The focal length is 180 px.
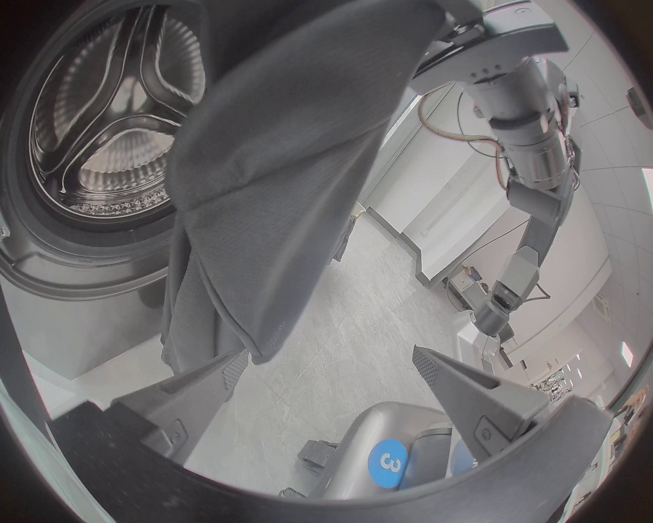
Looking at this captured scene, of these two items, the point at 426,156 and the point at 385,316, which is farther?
the point at 426,156

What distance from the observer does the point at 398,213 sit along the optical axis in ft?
7.151

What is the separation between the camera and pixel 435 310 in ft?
4.868

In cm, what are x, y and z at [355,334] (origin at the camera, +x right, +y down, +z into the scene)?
(13.4, 33.0, 75.2)

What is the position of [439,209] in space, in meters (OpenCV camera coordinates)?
(1.530, -0.688, 2.069)

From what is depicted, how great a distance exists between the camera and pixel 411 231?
2381 millimetres

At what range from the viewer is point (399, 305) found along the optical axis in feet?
3.783

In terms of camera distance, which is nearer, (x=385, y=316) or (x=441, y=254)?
(x=385, y=316)

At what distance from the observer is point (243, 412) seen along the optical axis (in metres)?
0.336

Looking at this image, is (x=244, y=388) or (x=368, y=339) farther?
(x=368, y=339)

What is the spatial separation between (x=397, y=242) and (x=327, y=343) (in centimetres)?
192.1

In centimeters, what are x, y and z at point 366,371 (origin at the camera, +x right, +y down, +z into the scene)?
(16.8, 45.1, 63.9)

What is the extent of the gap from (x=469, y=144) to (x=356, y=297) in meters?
2.191

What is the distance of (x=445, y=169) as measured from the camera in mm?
1690

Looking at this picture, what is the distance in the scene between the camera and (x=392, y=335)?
2.897ft

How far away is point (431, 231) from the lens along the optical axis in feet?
7.307

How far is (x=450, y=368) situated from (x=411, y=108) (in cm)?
221.3

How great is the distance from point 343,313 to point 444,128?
226.3 centimetres

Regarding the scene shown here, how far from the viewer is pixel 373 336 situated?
2.650ft

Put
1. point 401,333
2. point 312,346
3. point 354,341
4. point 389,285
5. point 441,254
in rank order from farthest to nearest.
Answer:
point 441,254
point 389,285
point 401,333
point 354,341
point 312,346

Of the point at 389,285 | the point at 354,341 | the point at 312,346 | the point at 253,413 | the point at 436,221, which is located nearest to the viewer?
the point at 253,413

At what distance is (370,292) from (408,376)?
20.43 inches

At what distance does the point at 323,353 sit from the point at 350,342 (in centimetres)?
15.7
